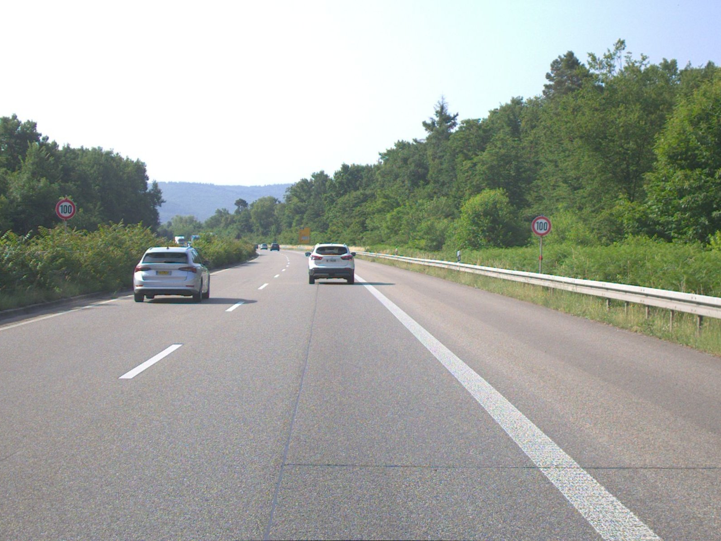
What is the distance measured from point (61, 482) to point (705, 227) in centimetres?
4743

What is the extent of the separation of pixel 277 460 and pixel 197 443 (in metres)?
1.15

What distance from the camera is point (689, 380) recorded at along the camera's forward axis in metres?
17.9

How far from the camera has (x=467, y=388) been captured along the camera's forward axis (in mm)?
16518

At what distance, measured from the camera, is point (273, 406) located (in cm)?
1458

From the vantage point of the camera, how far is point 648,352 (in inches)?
886

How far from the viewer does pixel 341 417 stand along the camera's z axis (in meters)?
13.7

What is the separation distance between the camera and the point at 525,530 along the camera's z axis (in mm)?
8403

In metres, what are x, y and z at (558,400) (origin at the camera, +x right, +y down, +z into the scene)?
(1.96, 1.28, 15.34)

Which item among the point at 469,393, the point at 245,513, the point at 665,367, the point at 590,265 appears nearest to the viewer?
the point at 245,513

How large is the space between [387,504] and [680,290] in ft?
68.5

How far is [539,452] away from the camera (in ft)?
37.9

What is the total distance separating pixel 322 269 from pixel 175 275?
20.8m

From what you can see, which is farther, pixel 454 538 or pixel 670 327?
pixel 670 327

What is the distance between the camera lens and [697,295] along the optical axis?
2528 centimetres

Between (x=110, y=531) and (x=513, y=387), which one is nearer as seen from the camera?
(x=110, y=531)

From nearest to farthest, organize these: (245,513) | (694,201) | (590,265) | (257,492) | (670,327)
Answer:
(245,513) → (257,492) → (670,327) → (590,265) → (694,201)

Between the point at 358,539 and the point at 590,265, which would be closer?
the point at 358,539

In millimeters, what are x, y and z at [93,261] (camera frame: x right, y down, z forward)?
(-7888, -253, 45525)

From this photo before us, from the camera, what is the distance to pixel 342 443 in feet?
38.7

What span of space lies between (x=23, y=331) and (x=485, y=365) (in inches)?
400

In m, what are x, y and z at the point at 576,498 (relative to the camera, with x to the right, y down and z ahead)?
(1.32, 1.39, 9.47)

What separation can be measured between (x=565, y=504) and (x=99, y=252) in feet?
128
